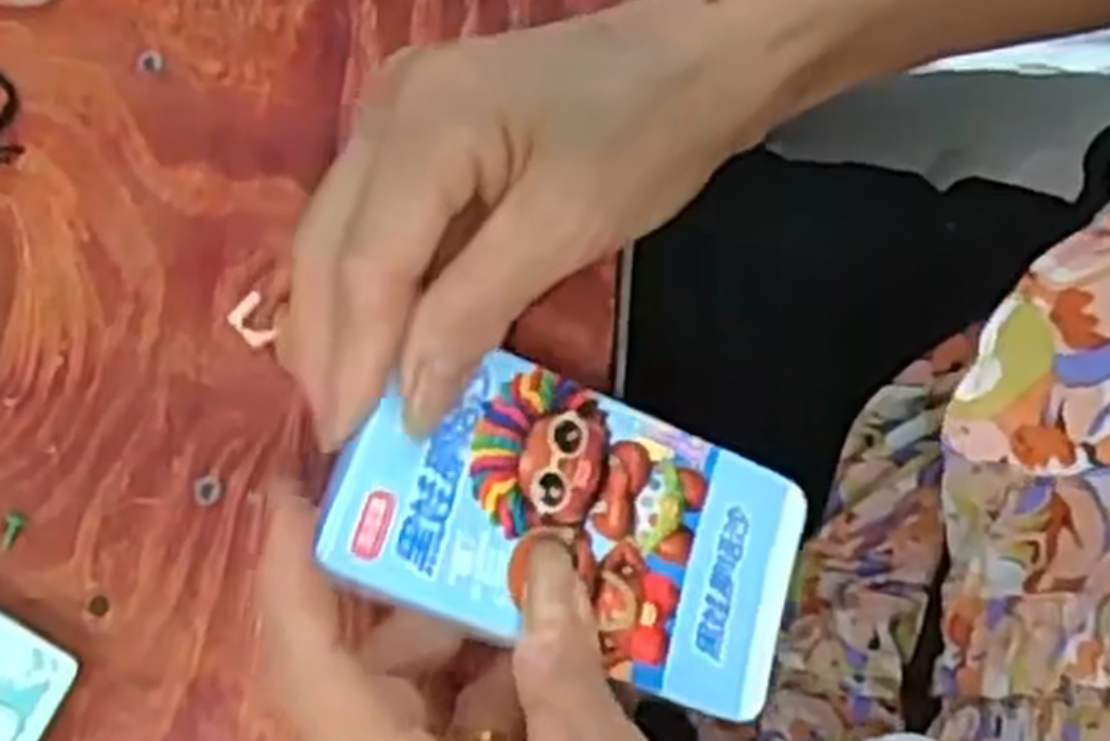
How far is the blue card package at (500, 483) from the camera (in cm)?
30.9
